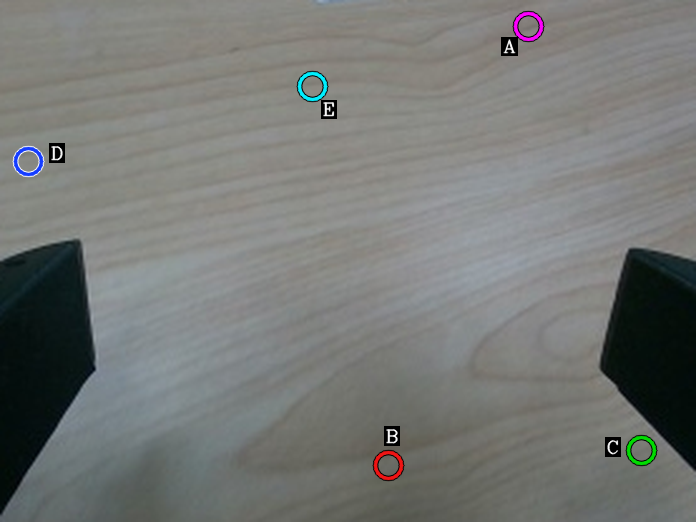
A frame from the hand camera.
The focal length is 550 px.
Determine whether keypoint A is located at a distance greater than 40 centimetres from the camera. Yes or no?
No.
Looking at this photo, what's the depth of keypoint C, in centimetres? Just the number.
13
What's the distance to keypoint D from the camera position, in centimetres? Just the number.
15
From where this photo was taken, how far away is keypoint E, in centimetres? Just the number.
18
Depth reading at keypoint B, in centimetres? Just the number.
12
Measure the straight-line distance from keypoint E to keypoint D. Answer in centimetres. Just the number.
9
